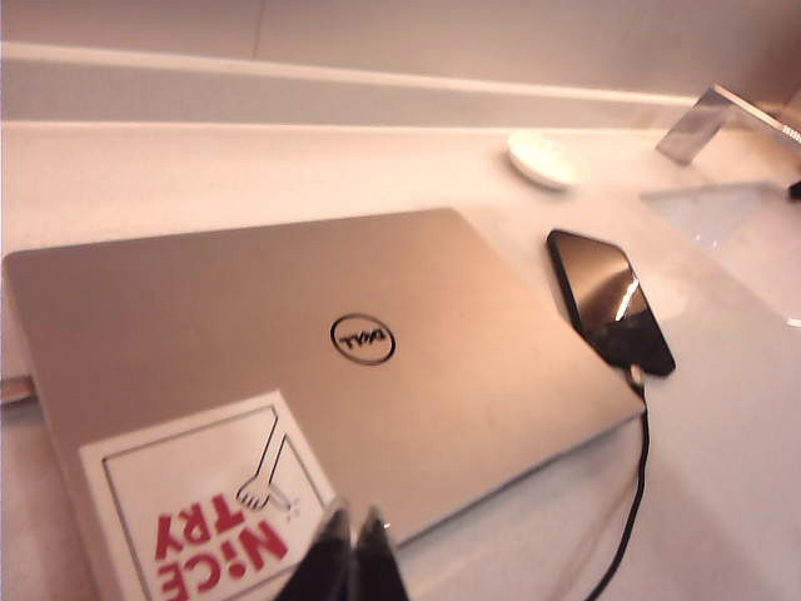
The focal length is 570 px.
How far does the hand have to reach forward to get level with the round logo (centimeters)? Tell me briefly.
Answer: 22.2 centimetres forward.
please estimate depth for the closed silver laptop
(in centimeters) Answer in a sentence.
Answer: Its depth is about 31.4 centimetres.
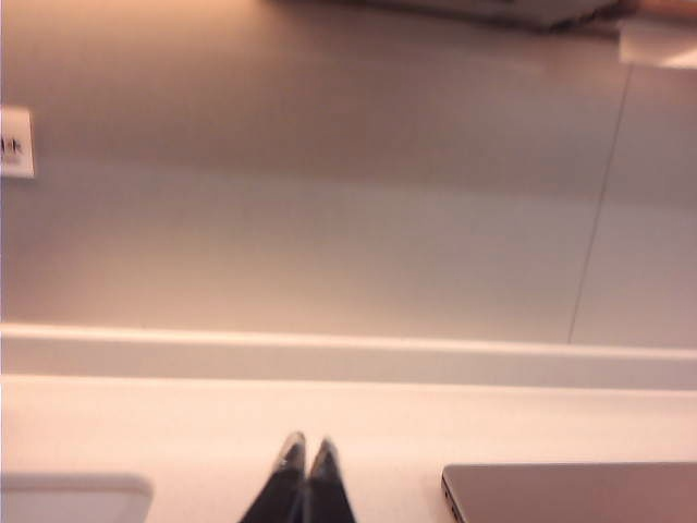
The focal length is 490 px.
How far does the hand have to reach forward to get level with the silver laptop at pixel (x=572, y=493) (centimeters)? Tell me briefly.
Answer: 19.3 centimetres forward.
